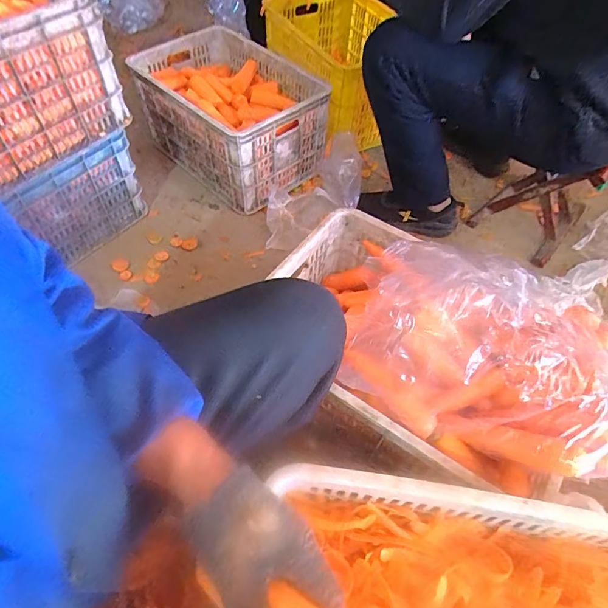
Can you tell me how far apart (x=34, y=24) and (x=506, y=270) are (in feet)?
3.044

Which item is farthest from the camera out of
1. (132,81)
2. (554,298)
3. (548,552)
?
(132,81)

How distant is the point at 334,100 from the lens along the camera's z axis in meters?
1.267

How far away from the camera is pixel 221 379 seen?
43.5 centimetres

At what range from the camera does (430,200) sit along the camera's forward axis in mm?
1122

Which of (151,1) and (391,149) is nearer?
(391,149)

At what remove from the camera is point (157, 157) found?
4.504 ft

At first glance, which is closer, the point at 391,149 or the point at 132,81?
the point at 391,149

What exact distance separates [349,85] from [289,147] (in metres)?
0.242

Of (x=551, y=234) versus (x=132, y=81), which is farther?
(x=132, y=81)

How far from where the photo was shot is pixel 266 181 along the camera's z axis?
1195mm

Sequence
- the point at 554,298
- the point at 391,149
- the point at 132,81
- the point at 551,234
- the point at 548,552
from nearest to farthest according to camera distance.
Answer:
the point at 548,552 < the point at 554,298 < the point at 391,149 < the point at 551,234 < the point at 132,81

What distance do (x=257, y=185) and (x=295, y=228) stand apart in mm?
163

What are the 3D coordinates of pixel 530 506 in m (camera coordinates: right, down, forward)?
(0.273, 0.245, 0.505)

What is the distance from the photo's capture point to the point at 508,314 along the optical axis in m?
0.550

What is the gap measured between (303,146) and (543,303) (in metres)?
0.834

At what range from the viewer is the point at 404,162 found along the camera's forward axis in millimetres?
1072

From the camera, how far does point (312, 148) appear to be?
1229 mm

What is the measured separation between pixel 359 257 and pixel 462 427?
444 mm

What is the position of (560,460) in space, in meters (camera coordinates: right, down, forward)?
(0.310, 0.189, 0.506)

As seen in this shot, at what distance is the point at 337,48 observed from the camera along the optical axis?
1.663 m

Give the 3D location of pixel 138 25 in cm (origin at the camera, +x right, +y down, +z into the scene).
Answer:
(-74.1, -124.9, 188.1)

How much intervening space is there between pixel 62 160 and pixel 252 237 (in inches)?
18.93
